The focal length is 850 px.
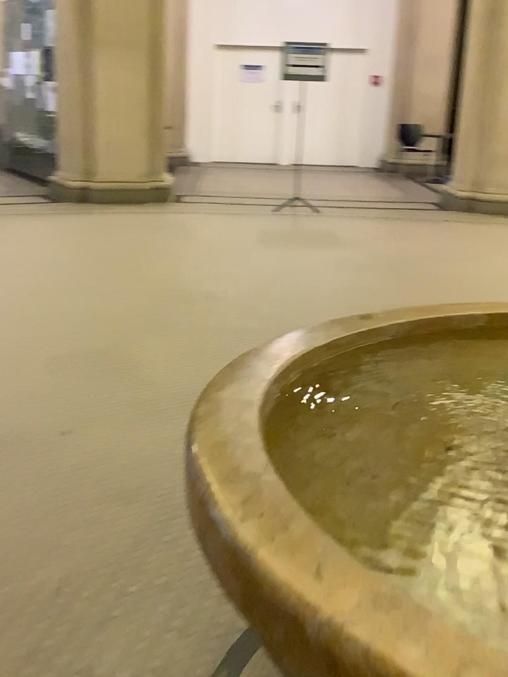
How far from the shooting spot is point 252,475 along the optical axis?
1.33 meters

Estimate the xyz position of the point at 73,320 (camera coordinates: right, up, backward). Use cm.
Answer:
(-102, 10, -475)

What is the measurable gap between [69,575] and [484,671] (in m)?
1.73

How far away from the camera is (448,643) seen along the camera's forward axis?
3.14 ft

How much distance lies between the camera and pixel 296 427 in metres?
1.79

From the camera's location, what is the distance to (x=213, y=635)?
223 cm

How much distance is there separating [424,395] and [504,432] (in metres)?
0.22

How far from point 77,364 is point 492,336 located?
234 cm

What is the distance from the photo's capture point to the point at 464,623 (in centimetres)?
121

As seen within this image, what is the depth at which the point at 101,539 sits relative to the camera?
8.61ft

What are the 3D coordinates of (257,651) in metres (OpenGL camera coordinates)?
(0.01, -0.77, -2.13)

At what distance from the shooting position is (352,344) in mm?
2101

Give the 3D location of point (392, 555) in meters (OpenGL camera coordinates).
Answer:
(0.22, -0.35, -1.40)

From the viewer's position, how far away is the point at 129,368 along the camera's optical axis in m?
4.10

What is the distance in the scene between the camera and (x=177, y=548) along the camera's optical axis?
2.61 m
